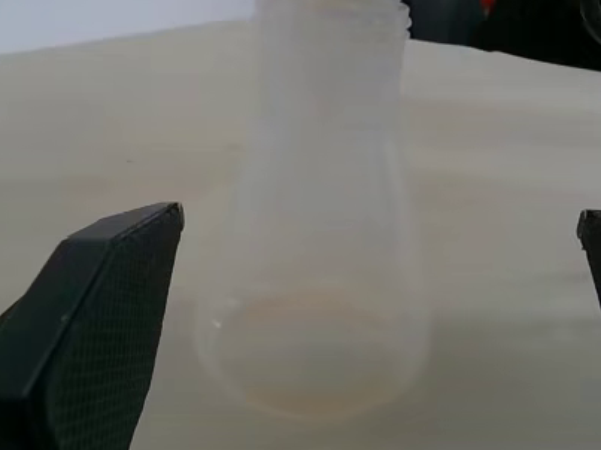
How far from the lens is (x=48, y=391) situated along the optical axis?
0.060m

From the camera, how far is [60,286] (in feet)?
0.226

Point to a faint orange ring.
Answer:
(312, 389)

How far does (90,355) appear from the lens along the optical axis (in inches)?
2.69

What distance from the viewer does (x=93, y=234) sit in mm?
79

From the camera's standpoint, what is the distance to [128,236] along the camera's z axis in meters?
0.081

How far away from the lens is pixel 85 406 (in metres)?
0.068

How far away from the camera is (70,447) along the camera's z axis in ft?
0.213
